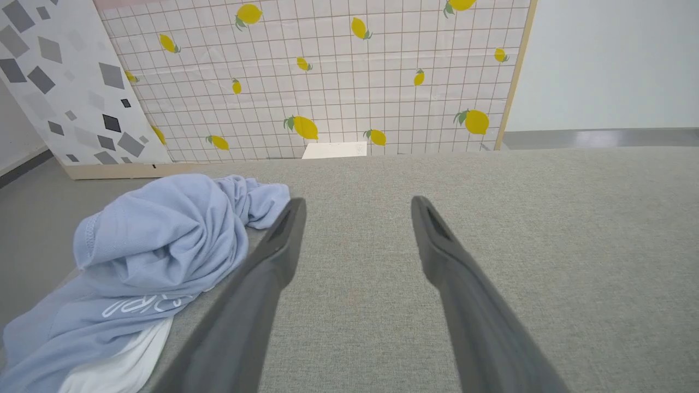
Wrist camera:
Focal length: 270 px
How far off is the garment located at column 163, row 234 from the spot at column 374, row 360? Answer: 18.9 cm.
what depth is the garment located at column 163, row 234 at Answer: 20.7 cm.
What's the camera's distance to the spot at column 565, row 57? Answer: 91.6 cm.
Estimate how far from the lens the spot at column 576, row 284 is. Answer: 22.5 cm.
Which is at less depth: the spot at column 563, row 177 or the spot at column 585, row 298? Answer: The spot at column 585, row 298.
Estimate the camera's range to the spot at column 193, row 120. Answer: 95.3 cm.
